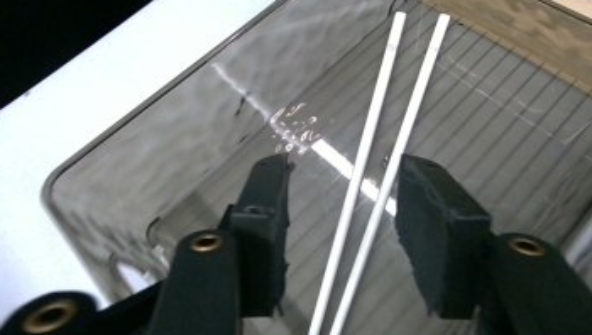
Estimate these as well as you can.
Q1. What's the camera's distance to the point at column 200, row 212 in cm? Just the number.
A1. 22

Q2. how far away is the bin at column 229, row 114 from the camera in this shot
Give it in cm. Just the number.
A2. 20

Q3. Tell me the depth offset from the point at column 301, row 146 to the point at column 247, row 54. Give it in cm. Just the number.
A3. -4

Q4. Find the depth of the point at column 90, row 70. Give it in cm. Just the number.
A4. 28

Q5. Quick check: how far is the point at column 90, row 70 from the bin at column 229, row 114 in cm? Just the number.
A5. 15

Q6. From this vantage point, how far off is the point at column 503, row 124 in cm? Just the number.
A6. 21

